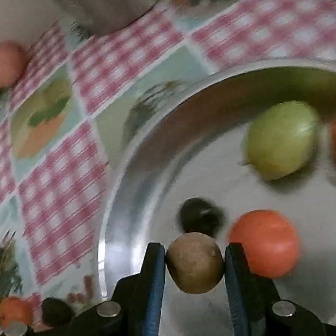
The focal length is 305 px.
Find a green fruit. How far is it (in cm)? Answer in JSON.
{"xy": [282, 139], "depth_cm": 16.6}
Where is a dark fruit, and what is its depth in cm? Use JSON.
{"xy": [200, 215], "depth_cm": 19.0}
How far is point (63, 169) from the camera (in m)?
0.287
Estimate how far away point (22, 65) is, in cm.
39.1
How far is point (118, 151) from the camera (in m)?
0.261
